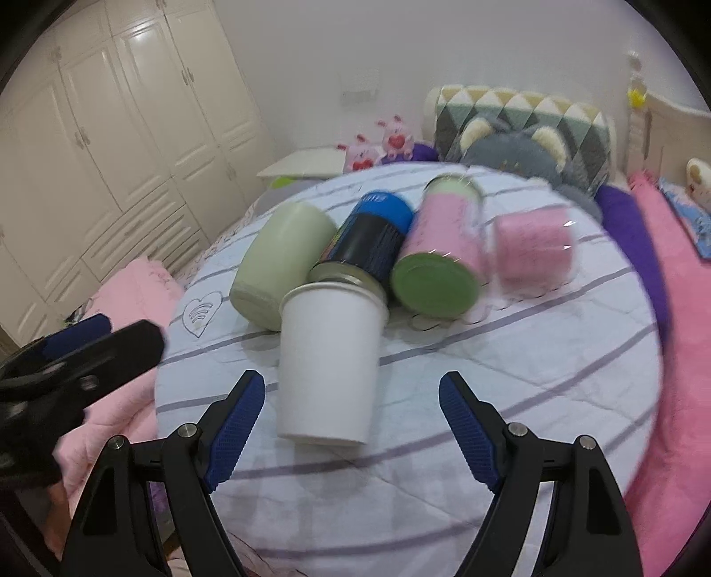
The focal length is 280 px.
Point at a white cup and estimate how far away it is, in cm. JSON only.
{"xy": [332, 323], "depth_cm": 15.3}
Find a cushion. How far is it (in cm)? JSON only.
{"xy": [457, 111], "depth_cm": 75.1}
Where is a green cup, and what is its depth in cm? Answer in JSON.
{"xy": [277, 261], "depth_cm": 21.3}
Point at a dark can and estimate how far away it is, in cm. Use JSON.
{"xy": [361, 255], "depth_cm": 19.6}
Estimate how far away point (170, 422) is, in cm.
19.4
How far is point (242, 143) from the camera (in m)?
1.637
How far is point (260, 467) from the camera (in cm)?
15.7
